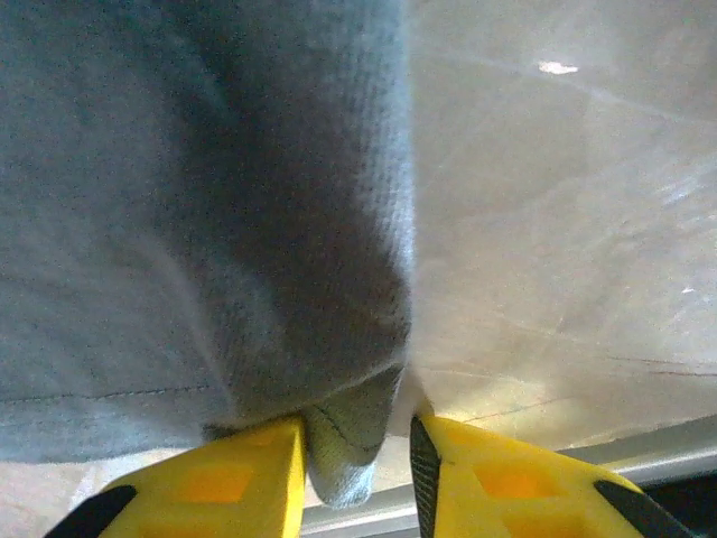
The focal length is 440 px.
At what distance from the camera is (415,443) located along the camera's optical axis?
0.087 m

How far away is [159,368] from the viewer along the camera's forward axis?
79 mm

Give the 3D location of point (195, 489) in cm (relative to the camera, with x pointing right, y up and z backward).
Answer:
(-2.5, -3.4, -6.9)

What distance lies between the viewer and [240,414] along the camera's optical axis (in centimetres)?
8.3

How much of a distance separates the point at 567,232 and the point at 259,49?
43 millimetres

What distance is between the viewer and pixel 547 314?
6.7 centimetres

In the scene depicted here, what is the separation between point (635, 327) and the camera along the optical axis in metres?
0.068

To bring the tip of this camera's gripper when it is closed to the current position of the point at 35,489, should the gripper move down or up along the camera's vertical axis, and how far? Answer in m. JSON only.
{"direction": "down", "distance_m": 0.030}

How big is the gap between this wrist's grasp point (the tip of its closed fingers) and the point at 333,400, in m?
0.015

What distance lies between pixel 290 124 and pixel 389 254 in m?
0.022

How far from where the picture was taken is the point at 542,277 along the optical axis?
63 mm

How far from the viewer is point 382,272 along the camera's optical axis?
63 mm

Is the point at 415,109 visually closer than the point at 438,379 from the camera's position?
Yes

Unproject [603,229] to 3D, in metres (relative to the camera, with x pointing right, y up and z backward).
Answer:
(0.032, 0.005, -0.056)

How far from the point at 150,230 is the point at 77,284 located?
1.9 centimetres

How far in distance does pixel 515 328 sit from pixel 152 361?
2.47 inches

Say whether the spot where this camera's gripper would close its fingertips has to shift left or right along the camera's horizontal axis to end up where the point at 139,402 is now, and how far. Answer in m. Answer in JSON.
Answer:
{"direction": "left", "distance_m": 0.044}

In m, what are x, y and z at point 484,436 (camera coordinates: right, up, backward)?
(0.023, -0.029, -0.077)

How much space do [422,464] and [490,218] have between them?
0.162ft

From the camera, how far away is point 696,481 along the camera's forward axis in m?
0.093

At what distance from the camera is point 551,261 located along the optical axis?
0.060m

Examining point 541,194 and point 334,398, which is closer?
point 541,194

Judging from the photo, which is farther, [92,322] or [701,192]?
[92,322]

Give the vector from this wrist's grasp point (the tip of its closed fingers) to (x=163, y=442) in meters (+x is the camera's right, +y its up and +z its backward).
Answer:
(-0.043, -0.002, -0.002)

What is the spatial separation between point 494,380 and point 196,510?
0.053 meters
